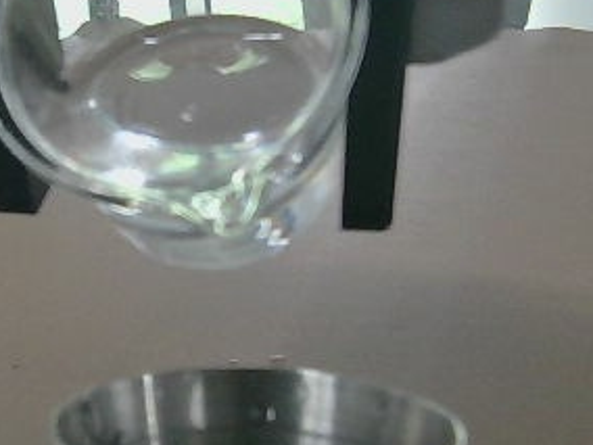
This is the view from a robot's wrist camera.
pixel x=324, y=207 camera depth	71 cm
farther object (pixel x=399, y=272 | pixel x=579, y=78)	pixel x=579, y=78
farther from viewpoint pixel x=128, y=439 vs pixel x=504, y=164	pixel x=504, y=164
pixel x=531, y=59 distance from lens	104 cm
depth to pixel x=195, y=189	15 cm
